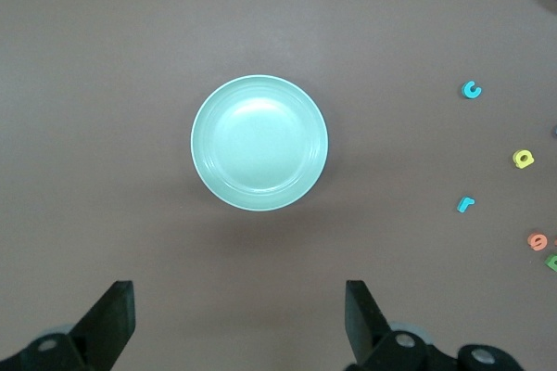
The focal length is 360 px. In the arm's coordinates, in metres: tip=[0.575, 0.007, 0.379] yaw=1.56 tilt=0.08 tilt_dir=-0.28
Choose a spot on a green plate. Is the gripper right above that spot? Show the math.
Green plate: pixel (260, 144)
Going straight down, the gripper lands at: (261, 152)
Gap right in the image ≈ -0.001 m
Gap up in the image ≈ 0.013 m
Image right, in the arm's axes = (cos(yaw), sin(yaw)) = (cos(1.56), sin(1.56)) = (0.011, 1.000)
Image up, in the arm's axes = (-sin(yaw), cos(yaw)) = (-1.000, 0.011)
Move = gap right * image right + gap up * image up = -0.001 * (0.011, 1.000) + 0.013 * (-1.000, 0.011) = (-0.013, -0.001) m
New position = tip + move = (0.575, 0.007) + (-0.013, -0.001) = (0.562, 0.006) m
Distance to move = sqrt((-0.013)^2 + (-0.001)^2) = 0.013 m
Lined up (within 0.02 m)? 0.013 < 0.02, so yes
